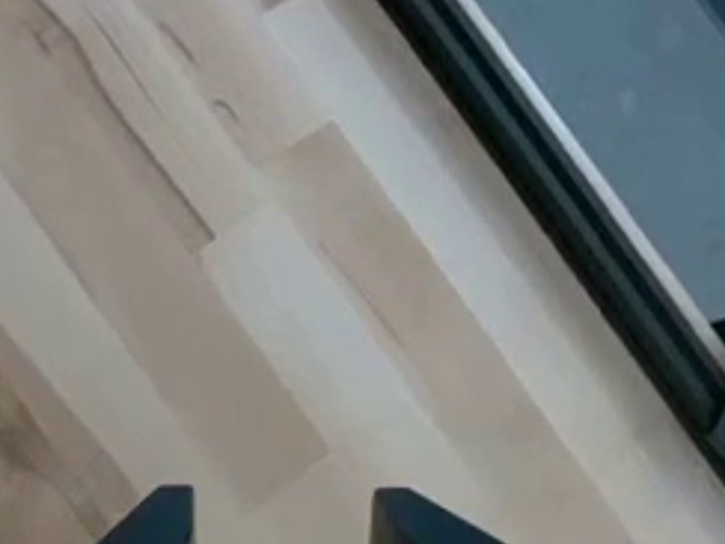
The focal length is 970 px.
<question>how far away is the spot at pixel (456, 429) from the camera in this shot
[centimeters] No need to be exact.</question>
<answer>I'd say 41 centimeters.</answer>
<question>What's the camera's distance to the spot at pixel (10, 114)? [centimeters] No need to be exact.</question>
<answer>It's roughly 38 centimeters from the lens.</answer>
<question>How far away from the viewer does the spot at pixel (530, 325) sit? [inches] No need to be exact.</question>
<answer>I'd estimate 17 inches.</answer>
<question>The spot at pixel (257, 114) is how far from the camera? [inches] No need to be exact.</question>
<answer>I'd estimate 16 inches.</answer>
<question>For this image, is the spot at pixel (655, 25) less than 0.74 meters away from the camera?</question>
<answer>No.</answer>
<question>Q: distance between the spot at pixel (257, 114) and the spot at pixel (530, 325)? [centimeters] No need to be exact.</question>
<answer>It comes to 15 centimeters.</answer>
